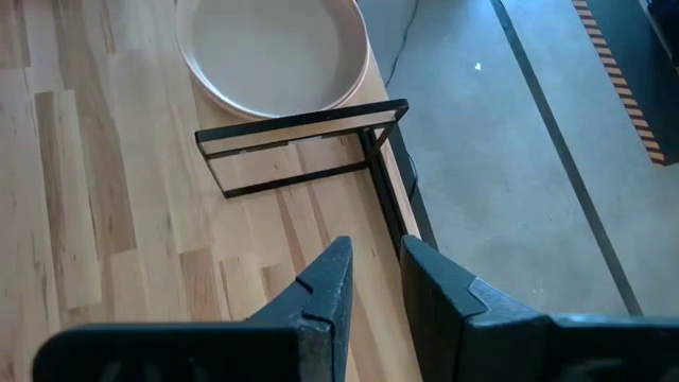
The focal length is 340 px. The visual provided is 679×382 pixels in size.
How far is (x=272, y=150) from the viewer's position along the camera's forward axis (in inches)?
19.23

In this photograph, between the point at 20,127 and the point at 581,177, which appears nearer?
the point at 20,127

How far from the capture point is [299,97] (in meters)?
0.356

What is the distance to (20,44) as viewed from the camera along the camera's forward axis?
0.453 meters

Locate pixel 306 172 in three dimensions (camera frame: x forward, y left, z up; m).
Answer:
(0.491, 0.057, 0.028)

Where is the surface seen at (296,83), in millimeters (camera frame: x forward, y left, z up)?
(359, 52, 113)

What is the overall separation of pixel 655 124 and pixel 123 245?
2.422 meters

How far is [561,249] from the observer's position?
4.926 feet

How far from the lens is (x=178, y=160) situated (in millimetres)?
457

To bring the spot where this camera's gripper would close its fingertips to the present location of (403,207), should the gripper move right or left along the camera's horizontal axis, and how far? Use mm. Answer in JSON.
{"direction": "right", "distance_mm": 71}

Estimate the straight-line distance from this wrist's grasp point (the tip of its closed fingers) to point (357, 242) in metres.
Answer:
0.373

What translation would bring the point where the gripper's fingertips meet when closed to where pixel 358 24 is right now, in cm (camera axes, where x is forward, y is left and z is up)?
(26.2, -0.2, 19.9)

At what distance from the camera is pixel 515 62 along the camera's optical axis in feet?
5.737

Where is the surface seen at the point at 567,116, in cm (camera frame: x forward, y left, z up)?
(171.9, -111.0, 38.1)

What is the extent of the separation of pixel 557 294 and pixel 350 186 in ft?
4.468

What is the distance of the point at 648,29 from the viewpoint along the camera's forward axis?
6.631 feet

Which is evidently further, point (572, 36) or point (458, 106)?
point (572, 36)

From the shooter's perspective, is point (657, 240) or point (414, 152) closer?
point (414, 152)

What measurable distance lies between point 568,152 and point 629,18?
1087mm

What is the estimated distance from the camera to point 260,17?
14.65 inches

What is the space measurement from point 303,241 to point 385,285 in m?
0.127

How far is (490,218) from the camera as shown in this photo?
1.474 m

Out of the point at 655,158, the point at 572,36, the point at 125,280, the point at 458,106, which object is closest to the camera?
the point at 125,280

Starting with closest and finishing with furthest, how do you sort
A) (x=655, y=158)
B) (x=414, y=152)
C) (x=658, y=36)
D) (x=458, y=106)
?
(x=414, y=152), (x=458, y=106), (x=655, y=158), (x=658, y=36)

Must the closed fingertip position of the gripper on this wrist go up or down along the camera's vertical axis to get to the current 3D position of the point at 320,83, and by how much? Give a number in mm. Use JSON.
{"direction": "up", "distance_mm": 133}

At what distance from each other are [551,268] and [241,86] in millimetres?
1552

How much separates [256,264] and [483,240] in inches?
47.85
